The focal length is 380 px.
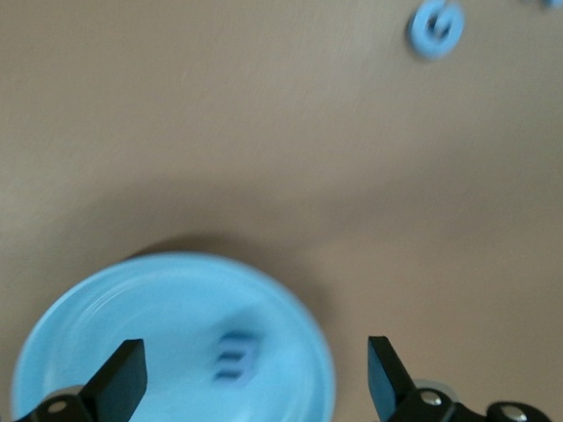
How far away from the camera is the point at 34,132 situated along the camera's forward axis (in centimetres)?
22.5

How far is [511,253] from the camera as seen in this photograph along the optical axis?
0.895 ft

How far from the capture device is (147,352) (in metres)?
0.25

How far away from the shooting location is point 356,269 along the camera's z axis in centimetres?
26.3

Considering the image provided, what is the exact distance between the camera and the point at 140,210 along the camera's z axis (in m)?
0.24

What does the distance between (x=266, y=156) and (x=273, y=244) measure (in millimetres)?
59

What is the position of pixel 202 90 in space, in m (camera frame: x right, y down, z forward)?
(-0.048, -0.074, 0.230)

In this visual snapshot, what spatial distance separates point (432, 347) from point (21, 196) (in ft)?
0.98

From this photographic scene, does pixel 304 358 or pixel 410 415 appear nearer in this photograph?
pixel 410 415

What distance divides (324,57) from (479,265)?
18.2 centimetres

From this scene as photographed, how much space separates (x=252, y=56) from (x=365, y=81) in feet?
0.24

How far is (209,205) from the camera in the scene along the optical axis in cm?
24.5

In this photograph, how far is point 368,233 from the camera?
0.850ft

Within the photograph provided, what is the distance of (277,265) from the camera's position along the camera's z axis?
0.843ft

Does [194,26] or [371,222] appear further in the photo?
[371,222]

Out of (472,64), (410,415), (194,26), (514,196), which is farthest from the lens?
(514,196)

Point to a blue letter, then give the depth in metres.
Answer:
[236, 357], 0.258 metres

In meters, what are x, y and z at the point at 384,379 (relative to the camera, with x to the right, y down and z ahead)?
(0.033, 0.055, 0.122)
